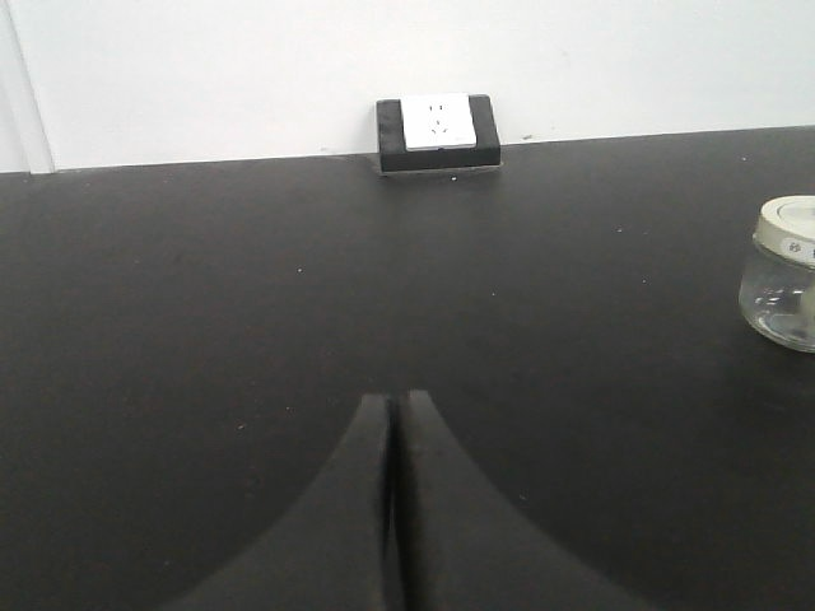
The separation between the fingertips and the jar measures 360 mm.
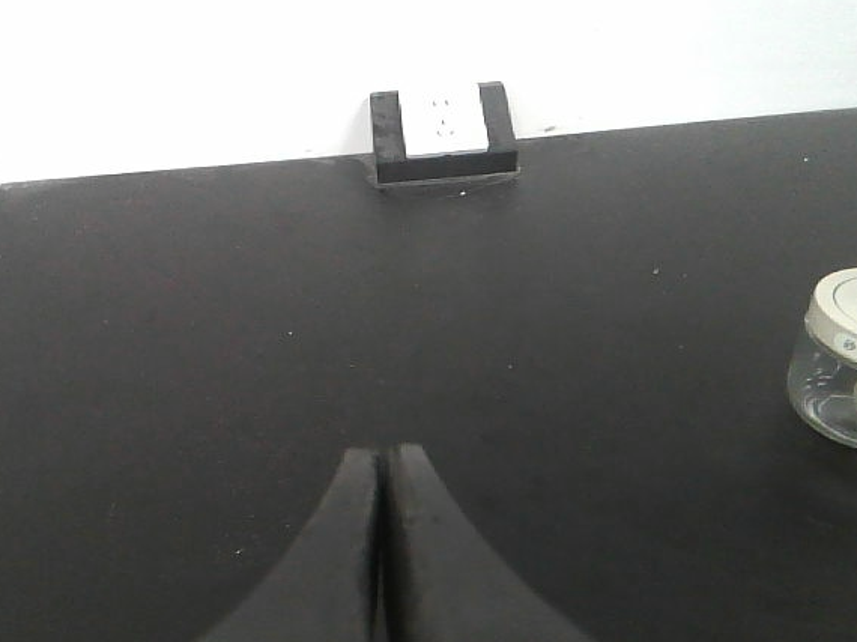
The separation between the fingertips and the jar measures 370 mm.
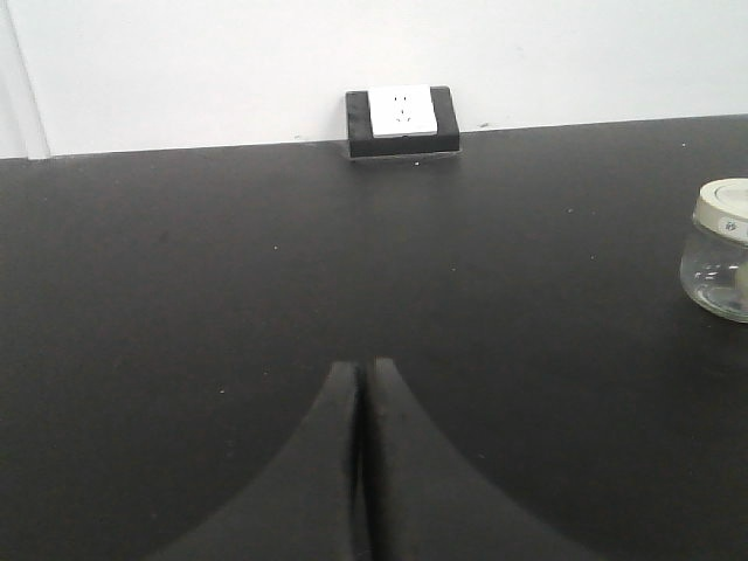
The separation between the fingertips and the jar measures 354 mm.
